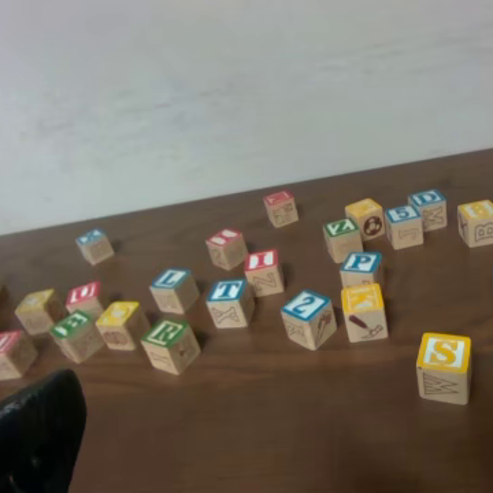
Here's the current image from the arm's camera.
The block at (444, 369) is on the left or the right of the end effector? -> From what I can see, right.
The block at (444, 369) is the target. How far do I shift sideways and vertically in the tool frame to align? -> In gripper coordinates, pointing the fingers straight at the block at (444, 369) calls for a shift of 85 mm right and 107 mm down.
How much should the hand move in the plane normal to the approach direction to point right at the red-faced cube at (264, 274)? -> It's 35 mm left and 121 mm down in the gripper's frame.
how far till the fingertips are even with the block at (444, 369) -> Still 140 mm.
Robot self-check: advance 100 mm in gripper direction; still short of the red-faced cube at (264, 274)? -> Yep.
